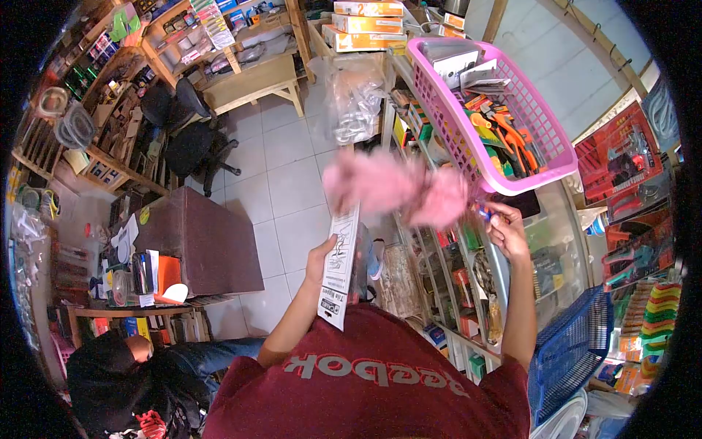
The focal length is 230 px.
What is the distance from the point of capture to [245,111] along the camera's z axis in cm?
184.7

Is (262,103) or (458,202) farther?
(262,103)

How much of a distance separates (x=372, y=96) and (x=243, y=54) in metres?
1.671

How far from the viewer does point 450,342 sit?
0.914m

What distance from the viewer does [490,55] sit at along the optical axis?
0.396m

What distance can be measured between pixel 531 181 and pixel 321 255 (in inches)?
15.28

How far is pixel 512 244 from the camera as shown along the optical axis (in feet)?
1.111

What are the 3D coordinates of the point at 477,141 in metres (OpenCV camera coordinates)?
(0.208, -0.126, 0.303)

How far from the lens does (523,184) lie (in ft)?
0.931

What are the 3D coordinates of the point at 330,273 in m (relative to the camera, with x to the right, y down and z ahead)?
(-0.030, 0.086, 0.358)

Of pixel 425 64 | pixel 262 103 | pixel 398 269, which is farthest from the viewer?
pixel 262 103

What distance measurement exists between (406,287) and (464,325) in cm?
48.3

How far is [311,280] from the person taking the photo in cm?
38.5

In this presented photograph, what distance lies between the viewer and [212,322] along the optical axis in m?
1.350

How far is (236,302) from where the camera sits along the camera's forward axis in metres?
1.427

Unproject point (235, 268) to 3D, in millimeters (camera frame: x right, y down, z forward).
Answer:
(-671, 287, 1191)

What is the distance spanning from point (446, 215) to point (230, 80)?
82.24 inches

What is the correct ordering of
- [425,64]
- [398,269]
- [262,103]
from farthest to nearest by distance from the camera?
[262,103], [398,269], [425,64]

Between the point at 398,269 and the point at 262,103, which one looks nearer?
the point at 398,269

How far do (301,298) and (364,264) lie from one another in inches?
14.53

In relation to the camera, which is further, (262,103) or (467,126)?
(262,103)

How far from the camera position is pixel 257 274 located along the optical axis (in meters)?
1.378

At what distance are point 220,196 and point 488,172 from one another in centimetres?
189.0
